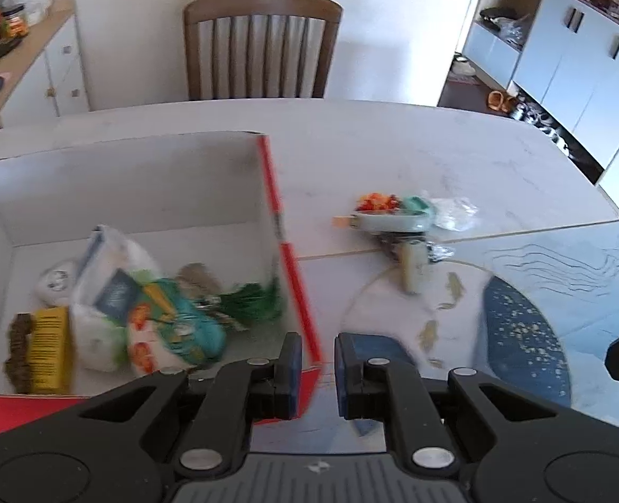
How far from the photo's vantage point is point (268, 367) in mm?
103

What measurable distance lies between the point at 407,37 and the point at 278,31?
0.48 meters

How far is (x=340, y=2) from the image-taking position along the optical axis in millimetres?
1067

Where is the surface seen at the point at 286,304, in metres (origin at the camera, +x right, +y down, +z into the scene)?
(-0.015, 0.036, 0.263)

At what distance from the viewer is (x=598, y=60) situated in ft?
5.35

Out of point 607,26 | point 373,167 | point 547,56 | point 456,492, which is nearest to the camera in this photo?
point 456,492

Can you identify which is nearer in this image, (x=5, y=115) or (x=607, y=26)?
(x=5, y=115)

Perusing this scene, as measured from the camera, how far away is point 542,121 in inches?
88.10

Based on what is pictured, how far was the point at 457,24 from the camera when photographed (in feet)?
3.94

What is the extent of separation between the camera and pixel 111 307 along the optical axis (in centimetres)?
26.9

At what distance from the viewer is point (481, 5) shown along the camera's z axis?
2.49 meters

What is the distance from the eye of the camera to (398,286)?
0.38m

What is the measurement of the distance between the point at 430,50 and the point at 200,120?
1113 millimetres

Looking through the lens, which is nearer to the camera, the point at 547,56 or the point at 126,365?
the point at 126,365

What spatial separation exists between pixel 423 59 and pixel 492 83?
5.526 feet

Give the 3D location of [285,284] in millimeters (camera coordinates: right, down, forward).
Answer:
(-15, 21, 254)

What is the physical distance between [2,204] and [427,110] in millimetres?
626

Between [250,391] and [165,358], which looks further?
[165,358]

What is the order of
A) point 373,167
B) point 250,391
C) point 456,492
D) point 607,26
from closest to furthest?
point 456,492 < point 250,391 < point 373,167 < point 607,26

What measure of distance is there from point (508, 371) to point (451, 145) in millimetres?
360

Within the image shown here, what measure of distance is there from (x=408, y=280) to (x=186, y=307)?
8.14 inches

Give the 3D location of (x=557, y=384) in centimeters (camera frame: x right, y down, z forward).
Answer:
(24.8, 13.4, 32.3)

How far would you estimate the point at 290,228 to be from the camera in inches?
16.16
